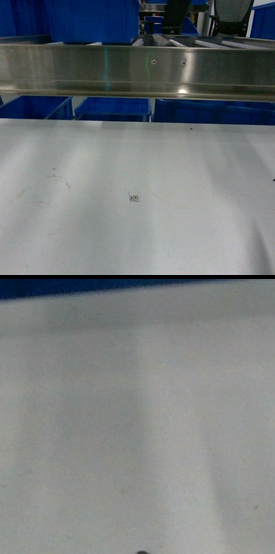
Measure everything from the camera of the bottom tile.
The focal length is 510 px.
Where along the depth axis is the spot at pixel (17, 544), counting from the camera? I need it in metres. Somewhere near 0.242 metres.
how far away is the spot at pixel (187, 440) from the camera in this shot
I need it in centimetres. 27.2 centimetres.
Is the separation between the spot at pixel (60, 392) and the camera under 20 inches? yes
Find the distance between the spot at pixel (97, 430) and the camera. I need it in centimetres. Depth: 28.0 centimetres.
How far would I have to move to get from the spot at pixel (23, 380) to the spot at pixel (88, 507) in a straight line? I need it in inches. Roughly 3.8 inches.
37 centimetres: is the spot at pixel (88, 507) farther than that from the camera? no
